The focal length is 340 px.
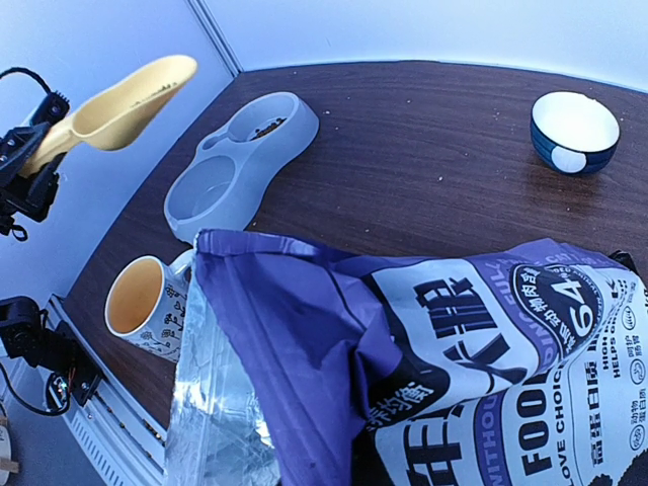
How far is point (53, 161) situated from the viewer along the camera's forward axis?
0.241 metres

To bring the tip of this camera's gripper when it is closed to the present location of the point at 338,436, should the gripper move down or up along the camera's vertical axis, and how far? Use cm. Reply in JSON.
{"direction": "up", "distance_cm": 1.6}

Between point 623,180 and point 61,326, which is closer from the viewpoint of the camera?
point 623,180

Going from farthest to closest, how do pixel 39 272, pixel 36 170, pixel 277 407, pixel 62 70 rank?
pixel 39 272, pixel 62 70, pixel 36 170, pixel 277 407

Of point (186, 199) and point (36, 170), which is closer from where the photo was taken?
point (36, 170)

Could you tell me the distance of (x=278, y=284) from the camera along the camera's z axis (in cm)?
10.2

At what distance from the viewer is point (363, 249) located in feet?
1.260

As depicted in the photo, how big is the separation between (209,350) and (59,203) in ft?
2.142

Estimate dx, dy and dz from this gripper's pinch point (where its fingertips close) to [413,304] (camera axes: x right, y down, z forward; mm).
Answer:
(27, -33, 20)

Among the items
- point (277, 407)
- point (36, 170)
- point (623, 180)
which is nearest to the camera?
point (277, 407)

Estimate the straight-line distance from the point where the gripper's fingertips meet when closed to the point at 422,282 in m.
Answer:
0.059

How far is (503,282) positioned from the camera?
12.6cm

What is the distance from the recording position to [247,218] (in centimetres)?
46.5

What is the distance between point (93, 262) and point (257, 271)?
64.0 cm

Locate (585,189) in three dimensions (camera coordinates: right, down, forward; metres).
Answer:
(0.302, -0.060, 0.323)

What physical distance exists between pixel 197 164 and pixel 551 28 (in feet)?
2.046

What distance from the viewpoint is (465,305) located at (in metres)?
0.114

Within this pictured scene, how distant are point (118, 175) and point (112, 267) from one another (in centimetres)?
23.4

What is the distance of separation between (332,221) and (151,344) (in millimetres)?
251

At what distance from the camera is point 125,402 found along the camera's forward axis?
0.367m

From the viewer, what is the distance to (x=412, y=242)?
367 millimetres

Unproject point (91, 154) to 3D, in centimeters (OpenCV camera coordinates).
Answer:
(-49.4, -18.0, 58.2)

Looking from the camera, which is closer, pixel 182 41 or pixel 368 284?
pixel 368 284

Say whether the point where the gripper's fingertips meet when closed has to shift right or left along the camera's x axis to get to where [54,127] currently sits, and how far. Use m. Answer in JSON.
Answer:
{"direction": "left", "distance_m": 0.244}

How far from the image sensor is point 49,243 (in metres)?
0.536

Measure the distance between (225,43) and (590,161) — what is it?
2.802ft

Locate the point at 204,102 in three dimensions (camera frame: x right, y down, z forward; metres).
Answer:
(-0.322, -0.355, 0.797)
